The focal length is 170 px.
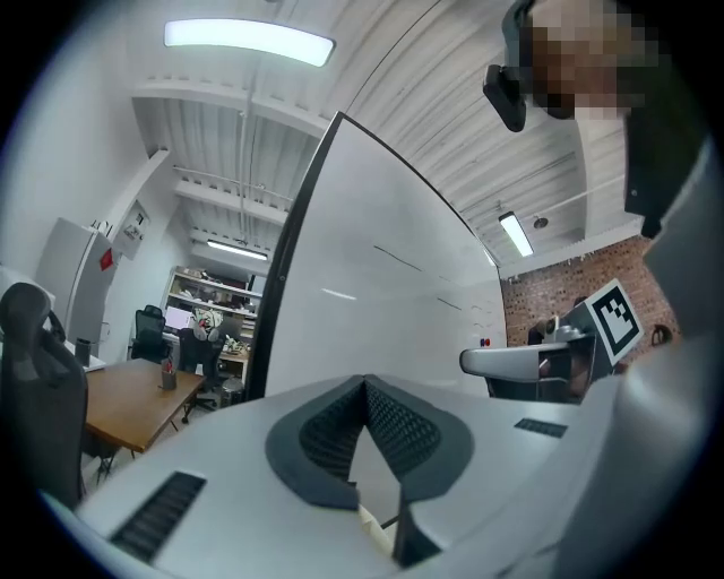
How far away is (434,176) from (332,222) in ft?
6.821

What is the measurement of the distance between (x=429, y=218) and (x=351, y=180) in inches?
10.25

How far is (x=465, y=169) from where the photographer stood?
150.6 cm

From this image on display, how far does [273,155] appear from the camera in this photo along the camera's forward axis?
1.519 metres

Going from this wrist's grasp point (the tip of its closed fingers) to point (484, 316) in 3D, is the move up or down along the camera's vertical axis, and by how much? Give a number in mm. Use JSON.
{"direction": "down", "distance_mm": 59}

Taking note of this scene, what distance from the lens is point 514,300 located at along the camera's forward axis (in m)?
2.702

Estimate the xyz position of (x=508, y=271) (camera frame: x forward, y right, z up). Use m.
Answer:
(2.920, 3.054, 0.326)

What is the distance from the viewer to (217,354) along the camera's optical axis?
5.141 feet

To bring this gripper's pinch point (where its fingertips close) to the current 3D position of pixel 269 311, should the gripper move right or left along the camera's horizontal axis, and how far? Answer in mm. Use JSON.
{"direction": "left", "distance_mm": 105}

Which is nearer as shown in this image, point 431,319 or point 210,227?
point 431,319

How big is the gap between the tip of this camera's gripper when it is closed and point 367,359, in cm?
12.3

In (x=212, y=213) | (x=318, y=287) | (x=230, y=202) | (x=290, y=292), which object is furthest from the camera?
(x=212, y=213)

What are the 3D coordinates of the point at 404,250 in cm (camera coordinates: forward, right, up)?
(32.8, 8.4, 7.4)

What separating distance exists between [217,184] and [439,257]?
305.9 cm

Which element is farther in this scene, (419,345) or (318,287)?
(419,345)

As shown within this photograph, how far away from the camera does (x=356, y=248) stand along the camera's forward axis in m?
0.255

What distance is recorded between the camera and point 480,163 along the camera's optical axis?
4.562 ft

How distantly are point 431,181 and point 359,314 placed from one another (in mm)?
2175

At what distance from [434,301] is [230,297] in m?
4.354

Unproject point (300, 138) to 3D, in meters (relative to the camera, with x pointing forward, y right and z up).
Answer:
(1.353, -0.629, 1.522)

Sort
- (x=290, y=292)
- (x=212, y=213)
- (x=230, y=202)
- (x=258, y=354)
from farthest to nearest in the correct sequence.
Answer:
(x=212, y=213) > (x=230, y=202) > (x=290, y=292) > (x=258, y=354)

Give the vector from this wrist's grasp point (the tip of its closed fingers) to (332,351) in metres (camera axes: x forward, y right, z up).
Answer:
(0.087, -0.044, -0.024)

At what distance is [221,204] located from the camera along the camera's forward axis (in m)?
1.936

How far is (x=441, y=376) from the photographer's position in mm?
326

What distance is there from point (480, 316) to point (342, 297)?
563 millimetres

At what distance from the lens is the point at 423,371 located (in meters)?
0.290

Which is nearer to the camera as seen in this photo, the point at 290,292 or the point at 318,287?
the point at 290,292
